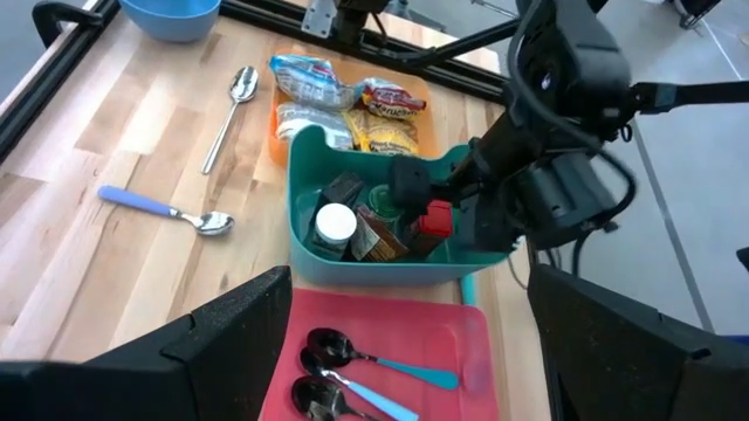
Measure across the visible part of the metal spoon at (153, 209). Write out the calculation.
Real size ≈ 15.9 cm
Endpoints: (98, 196), (230, 228)
Apparent size = √((230 - 98)² + (228 - 196)²) = 136 px
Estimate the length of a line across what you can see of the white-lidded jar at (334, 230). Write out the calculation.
Real size ≈ 4.0 cm
Endpoints: (315, 226), (351, 235)
Apparent size = √((351 - 315)² + (235 - 226)²) = 37 px
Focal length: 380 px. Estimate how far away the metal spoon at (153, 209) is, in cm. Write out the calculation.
Distance from the camera = focal length · real size / apparent size = 380 · 15.9 / 136 = 44.4 cm
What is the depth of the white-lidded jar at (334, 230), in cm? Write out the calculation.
Distance from the camera = focal length · real size / apparent size = 380 · 4.0 / 37 = 41.1 cm
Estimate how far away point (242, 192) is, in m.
0.518
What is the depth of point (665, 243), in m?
2.207
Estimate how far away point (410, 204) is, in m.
0.400
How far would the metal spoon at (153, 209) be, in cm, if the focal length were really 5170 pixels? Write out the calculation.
Distance from the camera = focal length · real size / apparent size = 5170 · 15.9 / 136 = 604.4 cm
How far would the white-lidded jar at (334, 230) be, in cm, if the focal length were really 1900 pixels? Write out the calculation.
Distance from the camera = focal length · real size / apparent size = 1900 · 4.0 / 37 = 205.4 cm
